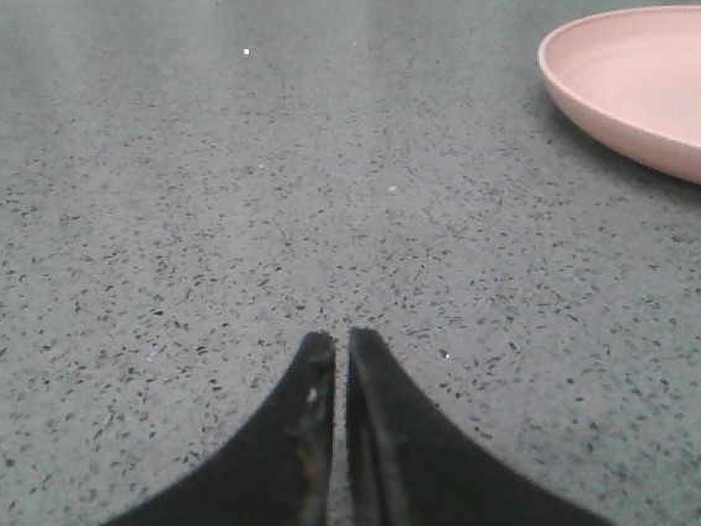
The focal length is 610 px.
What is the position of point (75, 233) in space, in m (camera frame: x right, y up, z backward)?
(-0.108, 0.012, -0.237)

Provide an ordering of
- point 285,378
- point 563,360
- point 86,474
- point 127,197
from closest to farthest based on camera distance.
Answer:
point 285,378
point 86,474
point 563,360
point 127,197

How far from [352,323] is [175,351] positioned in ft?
0.181

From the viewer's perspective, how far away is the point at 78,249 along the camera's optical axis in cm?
22.8

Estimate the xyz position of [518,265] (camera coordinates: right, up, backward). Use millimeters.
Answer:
(59, -1, -215)

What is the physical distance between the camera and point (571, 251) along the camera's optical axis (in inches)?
8.69

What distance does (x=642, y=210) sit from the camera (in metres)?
0.241

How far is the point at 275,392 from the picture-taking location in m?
0.090

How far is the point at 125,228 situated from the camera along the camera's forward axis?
0.784 ft

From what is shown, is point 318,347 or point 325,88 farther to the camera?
point 325,88

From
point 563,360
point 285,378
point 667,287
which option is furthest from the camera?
point 667,287

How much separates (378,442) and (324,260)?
147 millimetres

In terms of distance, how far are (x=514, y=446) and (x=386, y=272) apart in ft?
0.248

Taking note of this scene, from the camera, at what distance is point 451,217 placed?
240 mm

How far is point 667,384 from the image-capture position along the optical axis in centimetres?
17.3

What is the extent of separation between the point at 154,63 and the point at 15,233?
198 mm

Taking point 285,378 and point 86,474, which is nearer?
point 285,378

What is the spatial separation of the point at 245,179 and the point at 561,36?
19.1 cm

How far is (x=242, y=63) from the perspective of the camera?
1.282 feet

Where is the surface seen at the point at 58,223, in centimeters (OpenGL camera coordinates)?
(-11.7, 1.6, -24.2)

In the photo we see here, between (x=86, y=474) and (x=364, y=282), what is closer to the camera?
(x=86, y=474)

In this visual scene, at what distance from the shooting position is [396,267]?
0.708 feet

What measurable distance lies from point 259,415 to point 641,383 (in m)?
0.130
